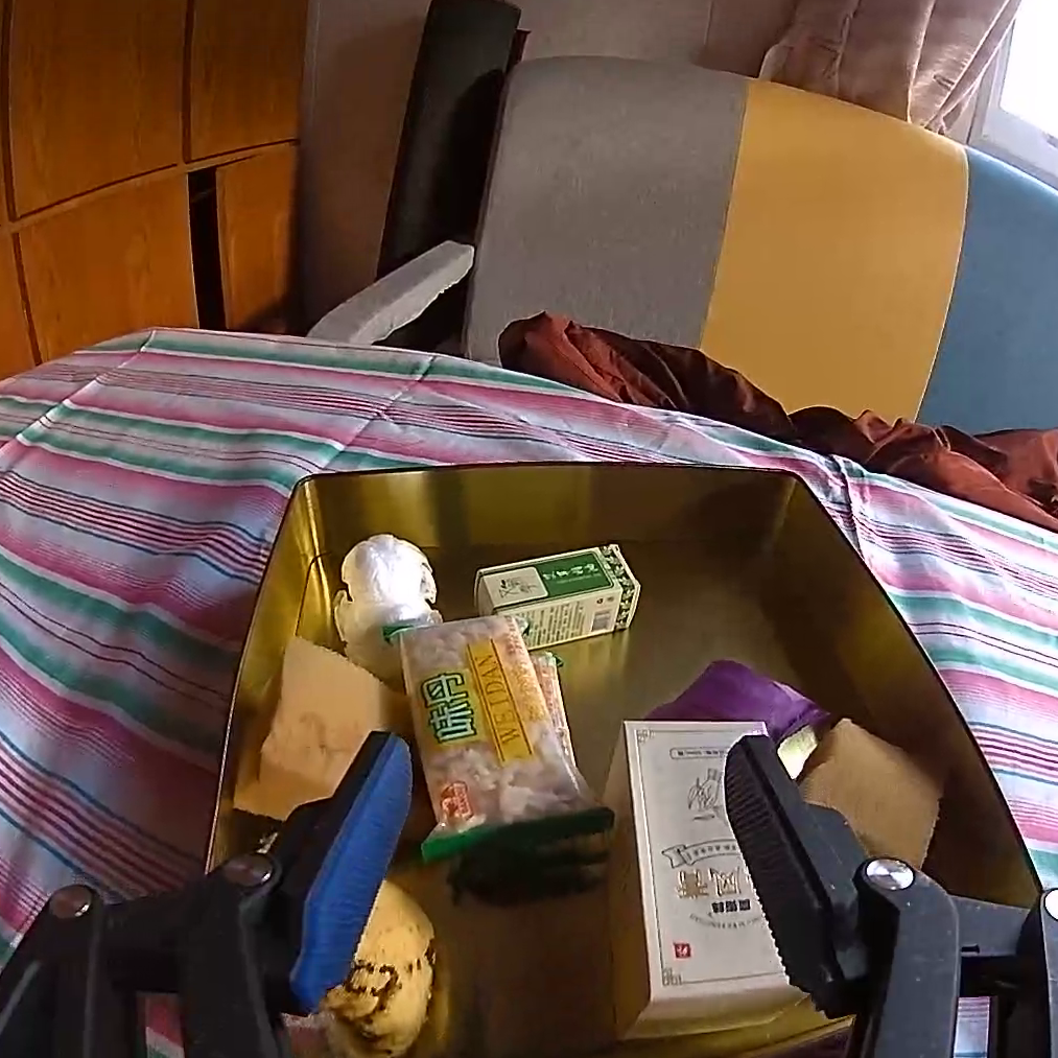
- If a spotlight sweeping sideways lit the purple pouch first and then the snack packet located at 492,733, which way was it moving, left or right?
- Left
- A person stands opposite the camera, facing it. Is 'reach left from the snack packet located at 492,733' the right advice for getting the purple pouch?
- Yes
